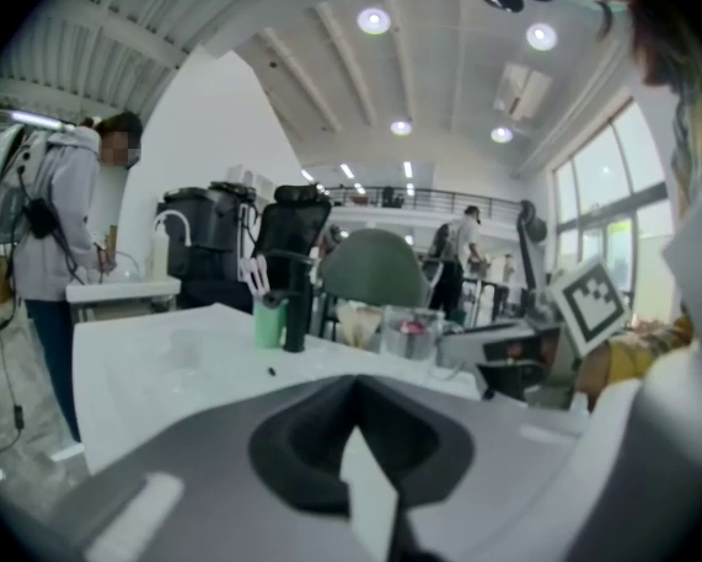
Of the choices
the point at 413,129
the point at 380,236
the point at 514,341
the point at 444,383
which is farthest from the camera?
the point at 413,129

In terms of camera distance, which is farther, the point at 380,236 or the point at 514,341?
the point at 380,236

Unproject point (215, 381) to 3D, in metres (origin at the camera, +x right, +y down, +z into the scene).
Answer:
(-0.193, 0.143, 0.210)

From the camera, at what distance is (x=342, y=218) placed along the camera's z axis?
6485mm

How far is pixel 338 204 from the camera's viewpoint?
6.49 meters

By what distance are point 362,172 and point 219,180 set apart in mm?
5244

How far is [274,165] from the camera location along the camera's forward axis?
287.0 cm

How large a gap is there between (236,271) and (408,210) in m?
5.54

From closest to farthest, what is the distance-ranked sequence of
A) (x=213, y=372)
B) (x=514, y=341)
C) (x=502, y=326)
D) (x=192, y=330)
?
(x=514, y=341) → (x=502, y=326) → (x=213, y=372) → (x=192, y=330)

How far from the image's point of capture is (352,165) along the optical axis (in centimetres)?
608.9

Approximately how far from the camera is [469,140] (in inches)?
180.89

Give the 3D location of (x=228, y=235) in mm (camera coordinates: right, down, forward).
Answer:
(-840, -313, 1115)

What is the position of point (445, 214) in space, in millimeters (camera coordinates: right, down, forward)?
(2925, -2066, 5182)

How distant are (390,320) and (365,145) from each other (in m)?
7.39

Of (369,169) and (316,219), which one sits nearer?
(316,219)

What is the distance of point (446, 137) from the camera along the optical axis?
481.1 centimetres

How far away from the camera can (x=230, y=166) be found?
212.2cm

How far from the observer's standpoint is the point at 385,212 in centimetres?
582.7

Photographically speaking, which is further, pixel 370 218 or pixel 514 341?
pixel 370 218

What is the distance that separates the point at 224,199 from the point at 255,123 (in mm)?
2429

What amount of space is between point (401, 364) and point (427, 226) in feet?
19.83

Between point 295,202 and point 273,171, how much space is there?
251.9cm

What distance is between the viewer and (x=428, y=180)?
17.958 ft
